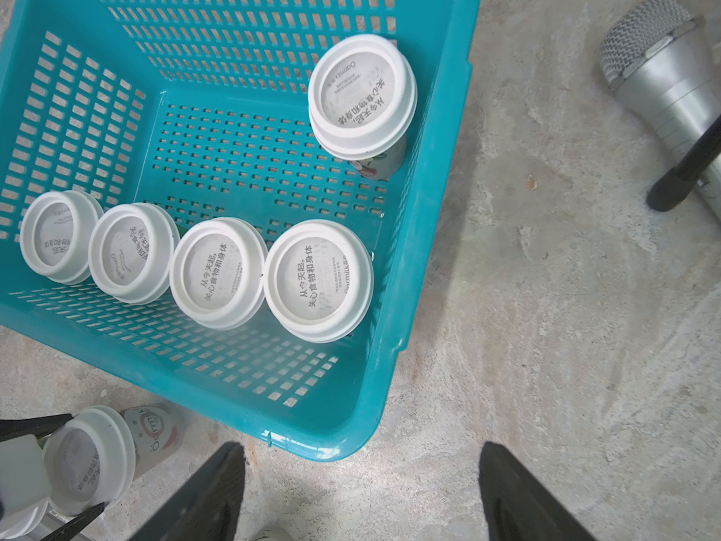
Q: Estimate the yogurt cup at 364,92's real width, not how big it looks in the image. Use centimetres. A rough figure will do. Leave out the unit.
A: 7
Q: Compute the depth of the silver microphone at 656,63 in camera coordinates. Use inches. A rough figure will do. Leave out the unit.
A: 8
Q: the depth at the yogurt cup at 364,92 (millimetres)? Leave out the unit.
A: 211
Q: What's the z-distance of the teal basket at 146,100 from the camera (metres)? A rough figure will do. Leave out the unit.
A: 0.33
